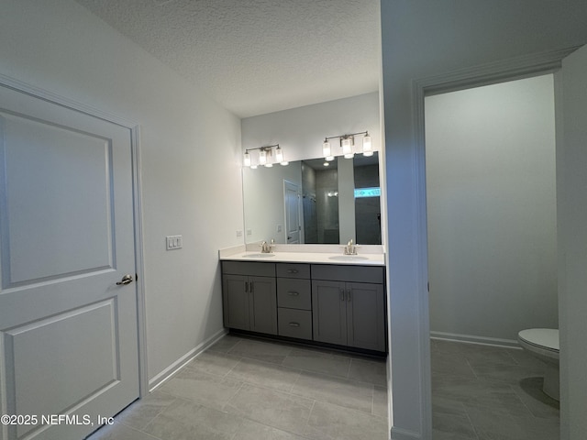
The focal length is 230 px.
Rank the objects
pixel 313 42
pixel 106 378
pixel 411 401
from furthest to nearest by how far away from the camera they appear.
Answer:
pixel 313 42 > pixel 106 378 > pixel 411 401

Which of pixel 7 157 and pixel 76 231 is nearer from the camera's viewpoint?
pixel 7 157

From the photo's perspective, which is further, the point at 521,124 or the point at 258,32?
the point at 521,124

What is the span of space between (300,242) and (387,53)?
207 cm

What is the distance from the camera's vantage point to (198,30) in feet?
5.18

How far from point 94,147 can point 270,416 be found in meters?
2.04

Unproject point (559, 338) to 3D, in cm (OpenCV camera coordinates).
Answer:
(130, 58, 111)

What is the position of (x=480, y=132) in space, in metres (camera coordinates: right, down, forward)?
(1.80, -0.84, 2.20)

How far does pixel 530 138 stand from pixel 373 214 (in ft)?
4.93

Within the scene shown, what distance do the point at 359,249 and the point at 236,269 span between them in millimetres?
1394

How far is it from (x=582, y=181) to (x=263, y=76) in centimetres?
223

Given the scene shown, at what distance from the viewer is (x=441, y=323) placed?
2359mm

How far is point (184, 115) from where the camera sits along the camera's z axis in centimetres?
212

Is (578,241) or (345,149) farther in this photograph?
(345,149)

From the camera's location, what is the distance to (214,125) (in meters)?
2.52

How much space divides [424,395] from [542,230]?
6.43ft

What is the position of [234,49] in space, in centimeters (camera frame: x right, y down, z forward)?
(-45, -131, 175)

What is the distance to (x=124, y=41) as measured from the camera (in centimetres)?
161

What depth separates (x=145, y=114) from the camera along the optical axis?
5.76 ft

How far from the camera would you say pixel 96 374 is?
1405 millimetres

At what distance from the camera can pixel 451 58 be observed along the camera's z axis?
115 centimetres

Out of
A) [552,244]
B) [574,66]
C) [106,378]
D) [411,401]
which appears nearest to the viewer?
[574,66]

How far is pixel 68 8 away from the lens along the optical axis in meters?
1.32
